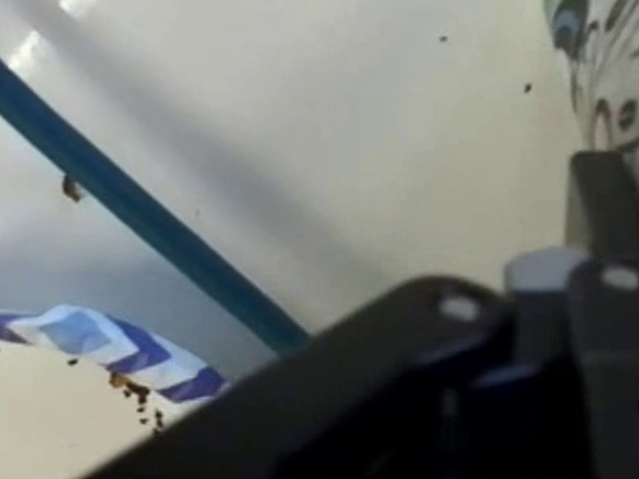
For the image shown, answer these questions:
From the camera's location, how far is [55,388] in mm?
314

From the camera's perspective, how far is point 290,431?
0.338 feet

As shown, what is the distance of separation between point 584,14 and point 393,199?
97 mm

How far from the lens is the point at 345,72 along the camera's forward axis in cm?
26.6

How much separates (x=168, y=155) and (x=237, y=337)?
0.057 metres

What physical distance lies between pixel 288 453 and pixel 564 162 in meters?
0.197

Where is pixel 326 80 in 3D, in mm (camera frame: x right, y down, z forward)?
(2, -37, 267)

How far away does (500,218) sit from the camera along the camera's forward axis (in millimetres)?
292

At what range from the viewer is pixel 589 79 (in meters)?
0.189

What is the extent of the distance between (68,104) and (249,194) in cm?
4.8

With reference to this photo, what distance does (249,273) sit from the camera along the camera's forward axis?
29.7 centimetres

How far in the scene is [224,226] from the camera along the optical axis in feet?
0.947

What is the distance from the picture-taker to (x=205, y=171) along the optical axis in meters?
0.280

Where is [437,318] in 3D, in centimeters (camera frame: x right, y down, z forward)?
(1.2, 0.8, 11.8)

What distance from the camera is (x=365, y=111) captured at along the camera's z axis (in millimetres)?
272

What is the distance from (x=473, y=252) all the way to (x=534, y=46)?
0.059m

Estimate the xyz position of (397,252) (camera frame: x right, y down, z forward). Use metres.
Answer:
(0.020, 0.003, 0.296)
